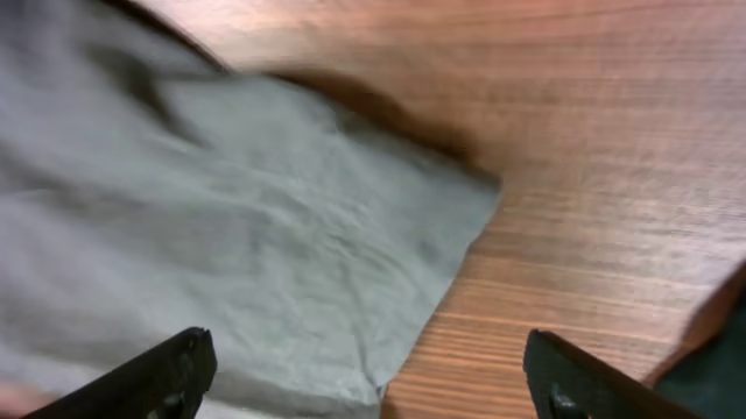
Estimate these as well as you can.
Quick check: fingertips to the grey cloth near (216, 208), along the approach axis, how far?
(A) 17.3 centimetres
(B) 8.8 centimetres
B

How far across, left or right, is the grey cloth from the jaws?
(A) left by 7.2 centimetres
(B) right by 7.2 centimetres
A

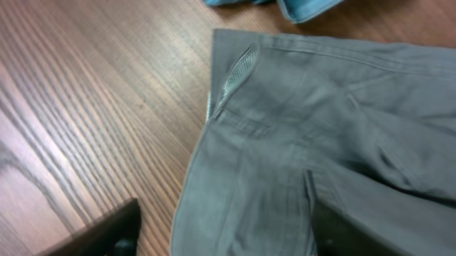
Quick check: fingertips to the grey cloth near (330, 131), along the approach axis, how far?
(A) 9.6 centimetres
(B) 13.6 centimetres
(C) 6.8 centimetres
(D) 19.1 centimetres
B

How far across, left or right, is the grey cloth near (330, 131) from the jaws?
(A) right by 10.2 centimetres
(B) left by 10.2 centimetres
A

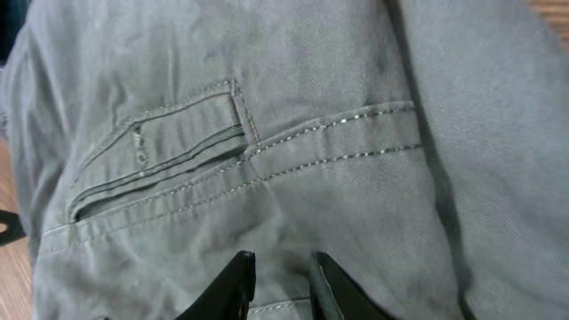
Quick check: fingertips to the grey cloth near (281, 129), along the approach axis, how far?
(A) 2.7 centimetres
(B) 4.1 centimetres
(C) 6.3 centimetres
B

